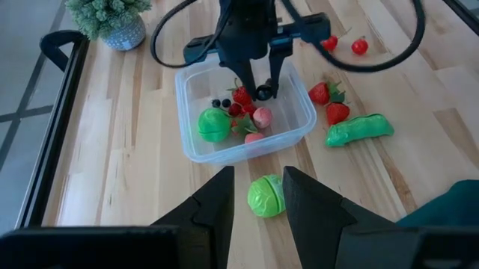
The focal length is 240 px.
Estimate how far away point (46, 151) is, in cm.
40.7
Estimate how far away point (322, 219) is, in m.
0.068
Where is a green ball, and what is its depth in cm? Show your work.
Position in the image: (265, 193)
Edges: (263, 176), (268, 217)
Size in the image = sqrt((268 - 263)^2 + (217 - 176)^2) = 41 px
Physical size: about 4.9 cm
Distance from the camera = focal length * physical size / size in the image = 240 * 4.9 / 41 = 28.7 cm
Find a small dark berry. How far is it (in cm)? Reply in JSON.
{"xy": [227, 101], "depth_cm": 38.7}
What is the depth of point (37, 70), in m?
2.014
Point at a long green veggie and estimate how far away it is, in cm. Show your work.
Position in the image: (367, 126)
Edges: (326, 136), (388, 122)
Size in the image = sqrt((388 - 326)^2 + (136 - 122)^2) = 64 px
Physical size: about 8.5 cm
Distance from the camera = focal length * physical size / size in the image = 240 * 8.5 / 64 = 31.9 cm
